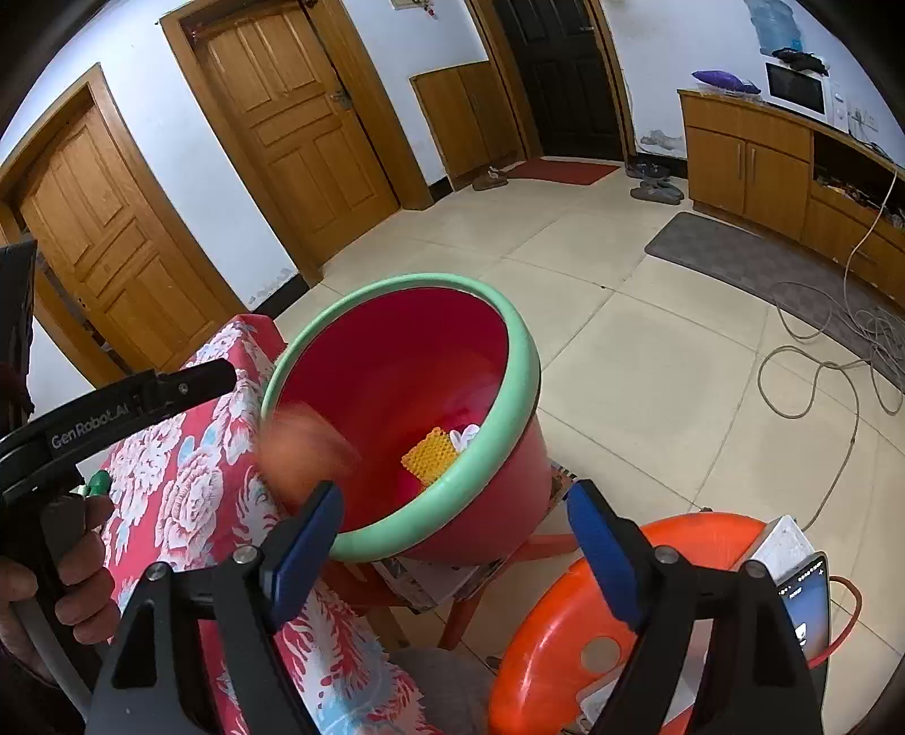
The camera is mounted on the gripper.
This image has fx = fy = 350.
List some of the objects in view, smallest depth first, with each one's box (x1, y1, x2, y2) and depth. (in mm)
1. orange plastic stool: [489, 512, 765, 735]; 166 mm
2. green plastic object: [262, 273, 541, 563]; 179 mm
3. red plastic bucket: [263, 274, 551, 564]; 369 mm
4. yellow sponge: [401, 427, 458, 487]; 434 mm
5. wooden cabinet: [411, 62, 520, 188]; 1780 mm

